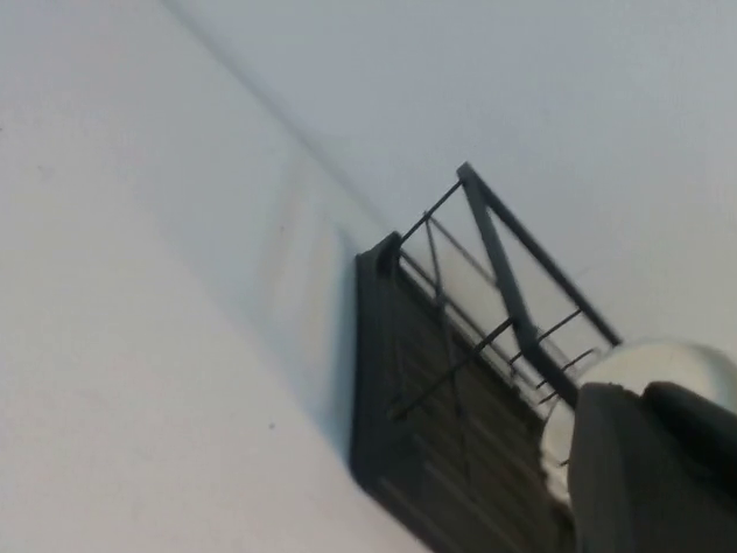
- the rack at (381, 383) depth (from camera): 471 mm
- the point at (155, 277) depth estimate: 384 mm
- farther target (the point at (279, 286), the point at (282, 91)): the point at (282, 91)
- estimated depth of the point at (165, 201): 442 mm
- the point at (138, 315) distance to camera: 352 mm
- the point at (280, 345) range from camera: 445 mm
